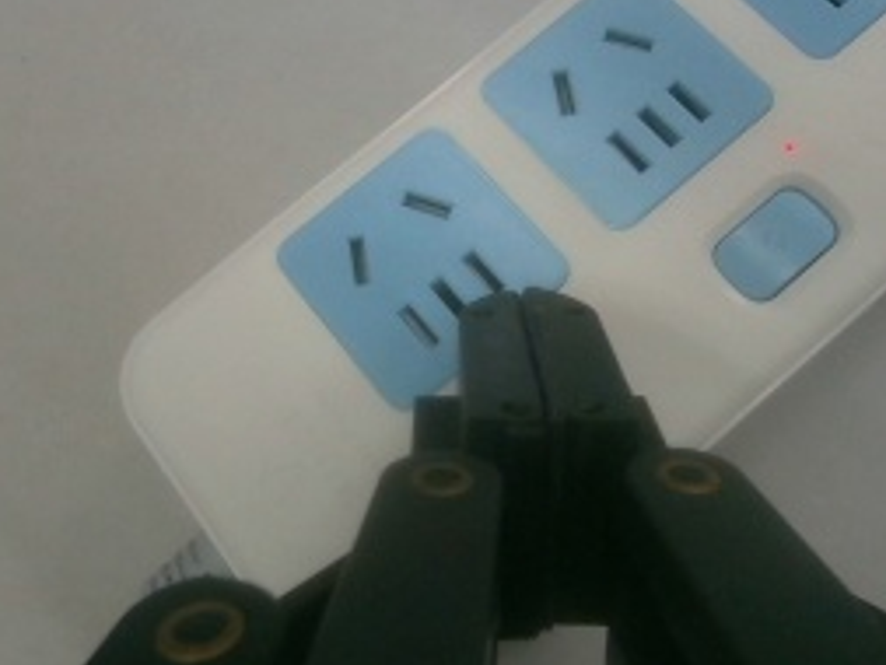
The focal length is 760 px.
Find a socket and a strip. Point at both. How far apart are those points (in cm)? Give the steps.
Socket: at (414, 260), depth ≈ 11.6 cm
Strip: at (239, 393), depth ≈ 11.4 cm
Offset across the image ≈ 3.3 cm
Depth offset = 11.6 − 11.4 = 0.2 cm
Straight-line distance = √(offset across the image² + depth offset²) = √(3.3² + 0.2²) = 3.3 cm
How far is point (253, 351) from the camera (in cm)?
11.5
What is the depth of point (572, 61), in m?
0.12
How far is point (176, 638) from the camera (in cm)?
5.6
